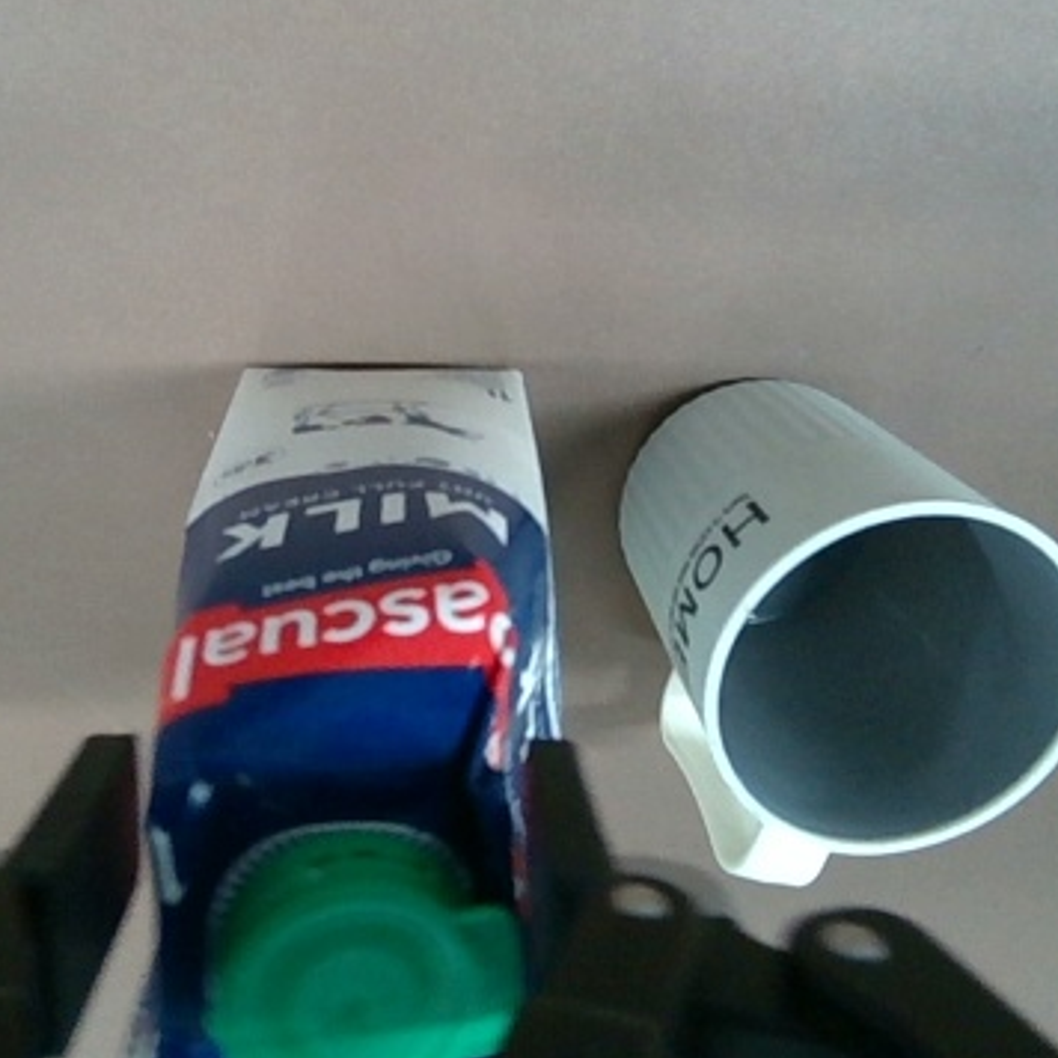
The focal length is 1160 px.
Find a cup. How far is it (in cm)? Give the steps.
Position in the image: (881, 643)
Endpoints: (792, 383), (931, 841)
Size in pixels = sqrt((931 - 792)**2 + (841 - 383)**2) = 479 px
Actual size ~ 11.2 cm
Distance = focal length * actual size / size in pixels = 1160 * 11.2 / 479 = 27.1 cm
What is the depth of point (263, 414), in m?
0.257
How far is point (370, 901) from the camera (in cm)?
13.0
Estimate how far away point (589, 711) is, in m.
0.344
